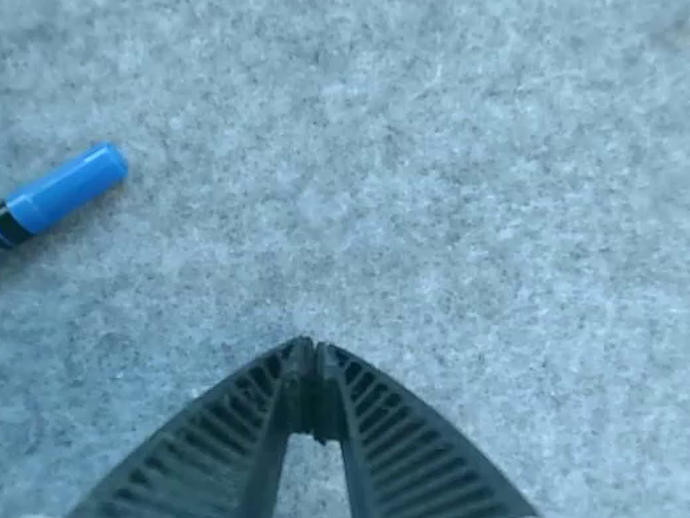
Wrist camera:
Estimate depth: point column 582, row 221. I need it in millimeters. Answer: About 138 mm
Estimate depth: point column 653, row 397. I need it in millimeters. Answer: About 134 mm
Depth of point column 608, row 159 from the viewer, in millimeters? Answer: About 140 mm
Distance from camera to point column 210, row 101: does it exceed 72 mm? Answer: Yes
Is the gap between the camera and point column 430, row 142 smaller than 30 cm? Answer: Yes
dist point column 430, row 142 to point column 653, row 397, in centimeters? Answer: About 7.7 cm
